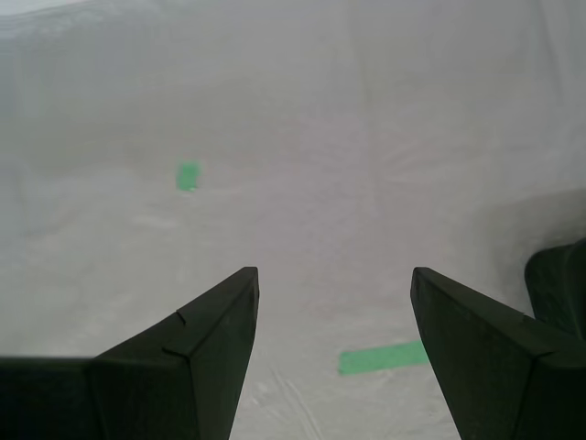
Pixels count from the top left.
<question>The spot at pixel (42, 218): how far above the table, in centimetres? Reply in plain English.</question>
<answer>Measured up from the table, the spot at pixel (42, 218) is at 0.0 cm.</answer>
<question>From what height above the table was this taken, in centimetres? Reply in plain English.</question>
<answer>The lens's height over the table is 31.9 cm.</answer>
